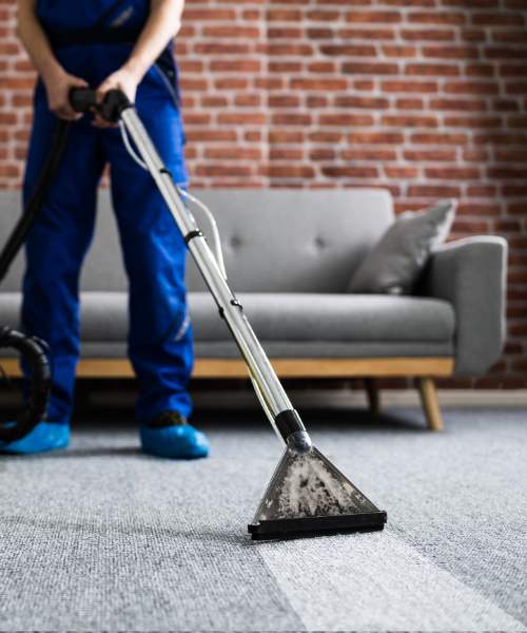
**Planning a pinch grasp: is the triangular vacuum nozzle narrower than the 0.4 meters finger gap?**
yep

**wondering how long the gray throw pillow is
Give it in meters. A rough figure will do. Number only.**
0.5

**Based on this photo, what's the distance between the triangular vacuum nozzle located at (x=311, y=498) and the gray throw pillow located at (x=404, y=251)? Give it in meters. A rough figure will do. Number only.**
1.7

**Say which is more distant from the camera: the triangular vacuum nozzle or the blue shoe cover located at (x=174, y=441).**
blue shoe cover

